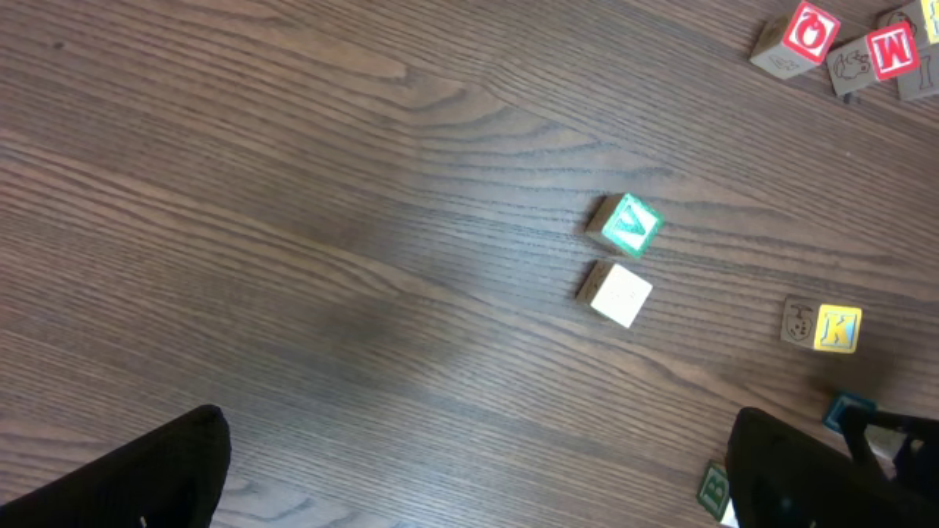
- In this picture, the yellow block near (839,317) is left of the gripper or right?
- Right
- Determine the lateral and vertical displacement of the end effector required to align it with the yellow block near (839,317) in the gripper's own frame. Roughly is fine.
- 237mm right and 91mm down
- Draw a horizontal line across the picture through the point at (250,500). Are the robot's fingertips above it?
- Yes
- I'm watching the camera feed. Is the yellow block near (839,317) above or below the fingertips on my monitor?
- Above
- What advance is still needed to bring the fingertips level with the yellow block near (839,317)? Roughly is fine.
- 187mm
